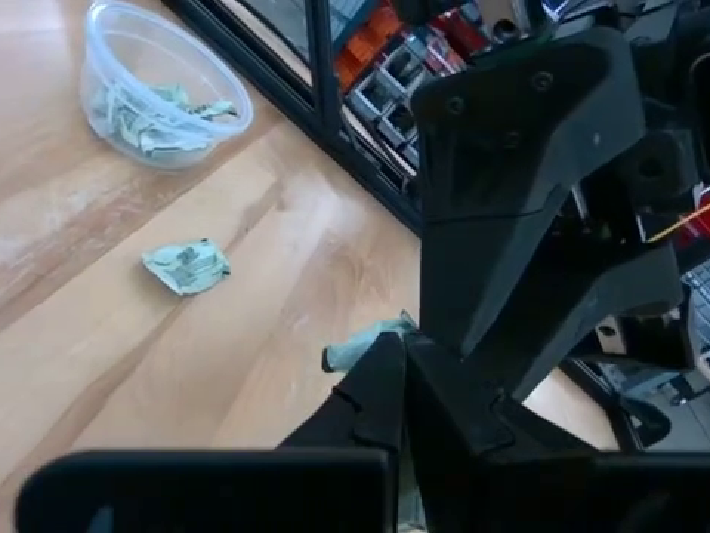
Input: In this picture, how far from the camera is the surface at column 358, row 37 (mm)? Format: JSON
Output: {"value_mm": 2121}
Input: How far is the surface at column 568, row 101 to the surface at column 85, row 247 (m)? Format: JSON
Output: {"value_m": 0.217}
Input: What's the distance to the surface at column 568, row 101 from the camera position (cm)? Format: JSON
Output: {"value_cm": 11.6}
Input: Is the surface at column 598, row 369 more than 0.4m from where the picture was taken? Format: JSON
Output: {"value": true}
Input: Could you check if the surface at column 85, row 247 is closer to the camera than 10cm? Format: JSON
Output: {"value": false}
